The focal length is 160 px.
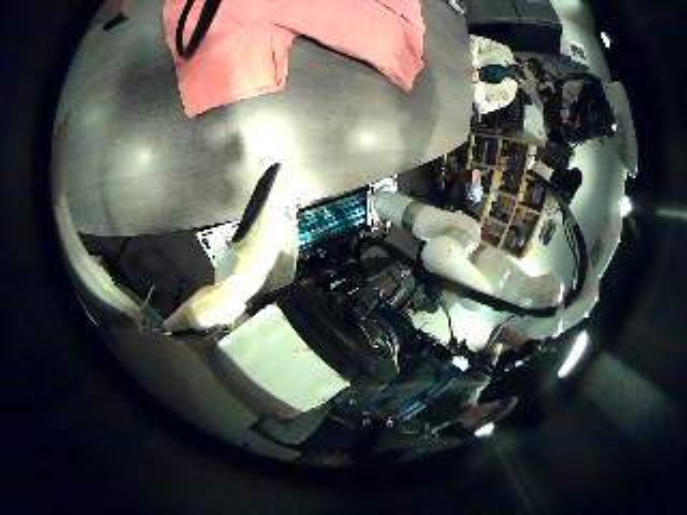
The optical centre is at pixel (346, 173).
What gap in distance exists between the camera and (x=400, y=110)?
37.9 centimetres

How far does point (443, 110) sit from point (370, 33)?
38.5 centimetres

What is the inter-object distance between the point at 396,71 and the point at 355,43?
0.113 metres

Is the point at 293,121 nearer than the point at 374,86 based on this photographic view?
Yes

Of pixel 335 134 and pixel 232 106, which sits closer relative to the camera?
pixel 232 106

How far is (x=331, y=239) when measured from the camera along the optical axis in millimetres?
481

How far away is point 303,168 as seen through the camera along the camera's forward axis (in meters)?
0.278

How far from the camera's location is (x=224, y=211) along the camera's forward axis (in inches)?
8.50

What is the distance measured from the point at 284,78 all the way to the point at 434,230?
0.434 m

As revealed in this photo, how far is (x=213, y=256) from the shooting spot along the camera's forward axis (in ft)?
0.910

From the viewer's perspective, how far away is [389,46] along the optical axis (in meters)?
0.304

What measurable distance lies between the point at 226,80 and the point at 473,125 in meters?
2.471

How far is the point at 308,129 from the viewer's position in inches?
10.48

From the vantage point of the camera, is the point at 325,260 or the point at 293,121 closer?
the point at 293,121

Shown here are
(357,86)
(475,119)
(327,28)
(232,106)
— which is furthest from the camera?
(475,119)

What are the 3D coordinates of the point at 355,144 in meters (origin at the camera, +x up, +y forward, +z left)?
(0.059, 0.327, -0.019)

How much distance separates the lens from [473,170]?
140.6 centimetres

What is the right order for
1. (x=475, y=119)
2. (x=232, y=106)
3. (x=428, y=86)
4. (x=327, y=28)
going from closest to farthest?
(x=232, y=106), (x=327, y=28), (x=428, y=86), (x=475, y=119)

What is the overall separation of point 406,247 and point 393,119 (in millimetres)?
2279

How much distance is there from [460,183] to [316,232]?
1663mm

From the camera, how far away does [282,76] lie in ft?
0.689

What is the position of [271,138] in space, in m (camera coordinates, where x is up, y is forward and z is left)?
(0.055, 0.237, 0.116)

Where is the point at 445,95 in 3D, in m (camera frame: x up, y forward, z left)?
(0.285, 0.496, -0.362)
